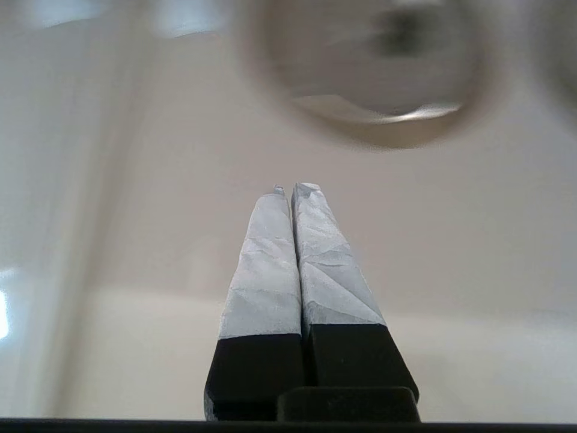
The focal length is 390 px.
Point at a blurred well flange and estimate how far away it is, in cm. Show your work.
Pixel: (368, 130)
Endpoints: (271, 74), (482, 74)
Apparent size = 482 − 271 = 211 px
True size ≈ 25.3 cm
Depth = focal length × true size / apparent size = 390 × 25.3 / 211 = 46.8 cm
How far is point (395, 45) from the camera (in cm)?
47.5
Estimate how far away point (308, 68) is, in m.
0.462
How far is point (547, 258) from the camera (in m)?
0.397
